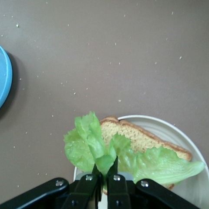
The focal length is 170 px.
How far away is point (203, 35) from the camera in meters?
0.256

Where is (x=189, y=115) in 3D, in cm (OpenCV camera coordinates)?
(13.0, 1.6, 24.4)

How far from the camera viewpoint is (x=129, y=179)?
12.6cm

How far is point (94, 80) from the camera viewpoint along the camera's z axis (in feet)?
1.047

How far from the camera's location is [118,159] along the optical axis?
5.83 inches

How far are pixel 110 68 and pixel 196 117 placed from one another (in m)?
0.169

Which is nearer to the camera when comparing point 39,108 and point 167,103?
point 167,103

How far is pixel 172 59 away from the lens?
270 mm

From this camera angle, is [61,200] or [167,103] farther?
[167,103]

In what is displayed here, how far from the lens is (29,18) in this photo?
421 millimetres

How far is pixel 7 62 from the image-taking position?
376 millimetres

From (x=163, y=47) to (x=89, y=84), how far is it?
147mm

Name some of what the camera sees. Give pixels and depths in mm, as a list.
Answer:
- plate (199, 188): 208 mm
- bread (128, 132): 237 mm
- lettuce leaf (96, 146): 137 mm

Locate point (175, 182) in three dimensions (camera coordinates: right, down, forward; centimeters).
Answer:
(6.5, 7.2, 14.9)

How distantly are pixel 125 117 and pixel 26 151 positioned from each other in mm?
226

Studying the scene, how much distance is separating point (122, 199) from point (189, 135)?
0.191m

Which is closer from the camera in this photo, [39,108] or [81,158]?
[81,158]

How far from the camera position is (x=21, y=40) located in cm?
41.7
